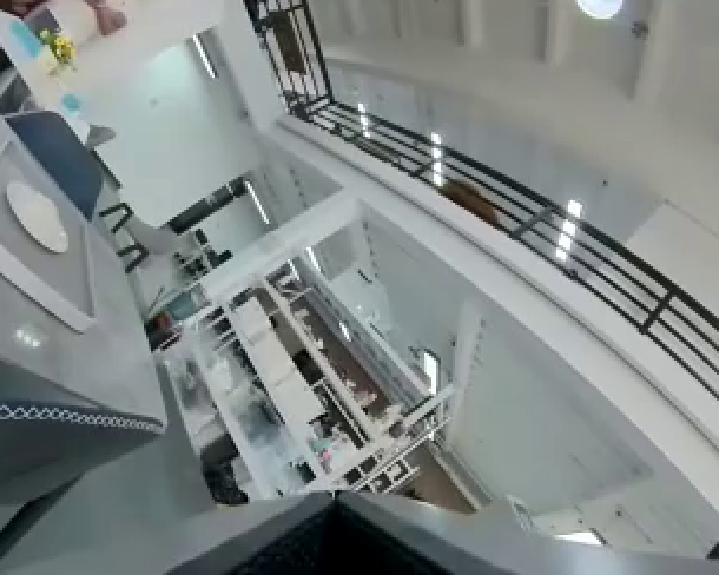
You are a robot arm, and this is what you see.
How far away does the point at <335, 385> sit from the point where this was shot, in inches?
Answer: about 95.8 in
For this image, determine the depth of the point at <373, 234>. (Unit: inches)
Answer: about 165.6 in
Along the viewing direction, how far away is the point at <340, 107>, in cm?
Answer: about 510.8 cm
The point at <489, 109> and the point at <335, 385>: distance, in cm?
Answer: about 455.9 cm
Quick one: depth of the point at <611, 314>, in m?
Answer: about 2.218 m
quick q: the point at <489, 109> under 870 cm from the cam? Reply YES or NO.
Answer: YES
